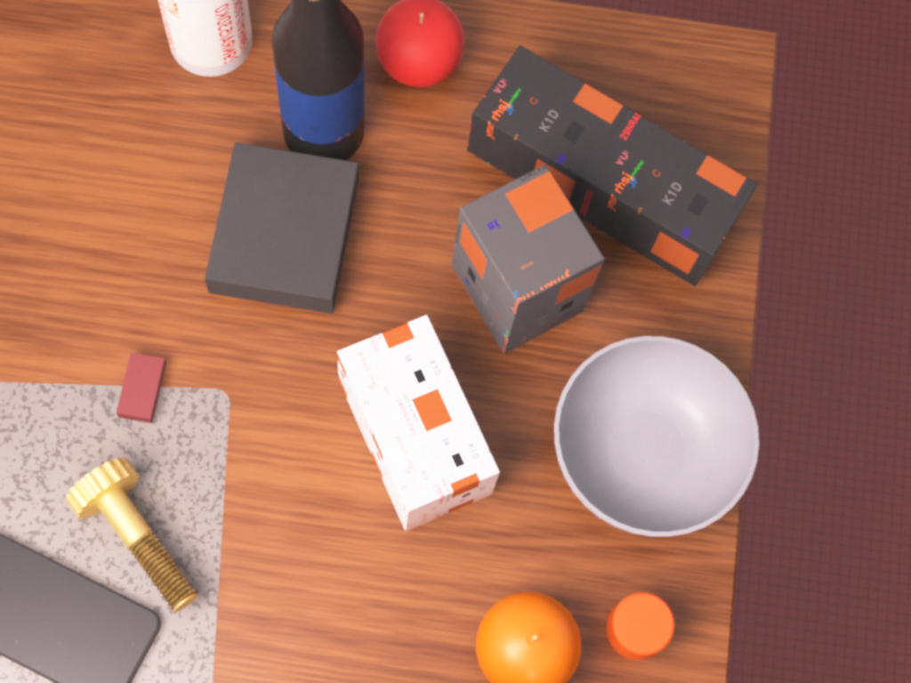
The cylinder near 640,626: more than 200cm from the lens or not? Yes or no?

No.

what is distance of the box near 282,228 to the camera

Roughly 110.1cm from the viewpoint.

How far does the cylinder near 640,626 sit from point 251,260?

Looks like 36.3cm.

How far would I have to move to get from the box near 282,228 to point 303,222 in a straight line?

About 1.5cm.

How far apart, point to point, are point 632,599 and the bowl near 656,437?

Close to 12.3cm.

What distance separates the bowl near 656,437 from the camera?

Maybe 110.0cm.

